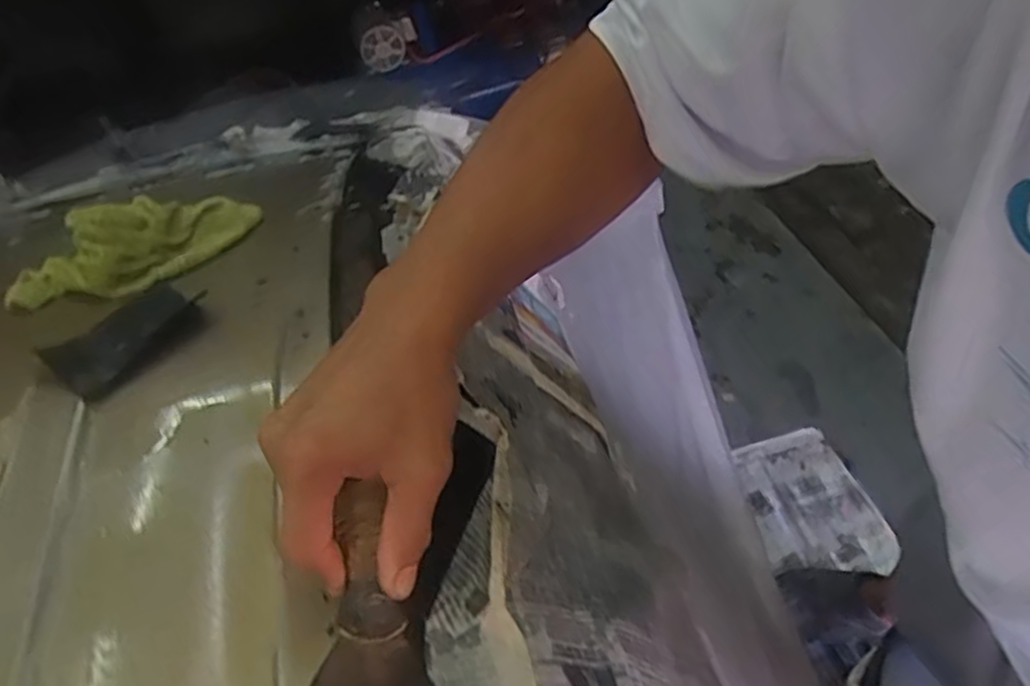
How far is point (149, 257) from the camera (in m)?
0.596
